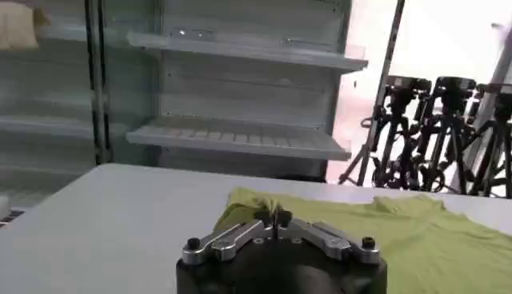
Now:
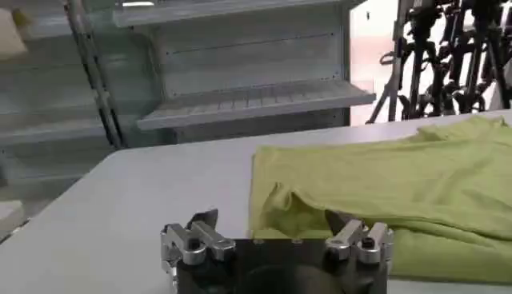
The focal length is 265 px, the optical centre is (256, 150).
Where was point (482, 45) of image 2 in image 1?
[447, 129]
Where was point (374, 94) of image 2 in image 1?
[349, 153]
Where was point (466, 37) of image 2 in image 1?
[433, 120]
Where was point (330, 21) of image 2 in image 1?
[323, 80]
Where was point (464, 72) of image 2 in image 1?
[430, 149]
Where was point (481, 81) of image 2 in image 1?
[443, 159]
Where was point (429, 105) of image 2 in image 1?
[396, 171]
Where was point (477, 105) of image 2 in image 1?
[438, 179]
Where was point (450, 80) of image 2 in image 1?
[418, 153]
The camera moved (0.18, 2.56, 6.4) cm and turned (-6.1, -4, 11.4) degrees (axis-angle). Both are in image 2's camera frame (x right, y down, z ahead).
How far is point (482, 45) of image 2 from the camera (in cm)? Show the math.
In image 1: (447, 129)
Lens distortion: small
Without the rotation = (447, 129) rotated by (6.1, 4, -11.4) degrees = (470, 56)
Parallax in x = 470 - 482 = -12 px
Pixels from centre = 470 - 256 = 214 px
Depth = (focal length * move right - pixels from centre * move ahead) / parallax = (265 * 0.18 - 214 * 6.4) / (-12) = (47.7 - 1369.6) / (-12) = -1321.9 / (-12) = 110.2 cm
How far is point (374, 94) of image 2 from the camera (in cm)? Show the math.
In image 1: (349, 153)
Lens distortion: small
Without the rotation = (349, 153) rotated by (6.1, 4, -11.4) degrees = (367, 104)
Parallax in y = 104 - 94 = 10 px
Pixels from centre = 104 - 150 = -46 px
Depth = (focal length * move down - pixels from centre * move ahead) / parallax = (265 * 2.56 - (-46) * 6.4) / 10 = (678.4 - (-294.4)) / 10 = 972.8 / 10 = 97.3 cm
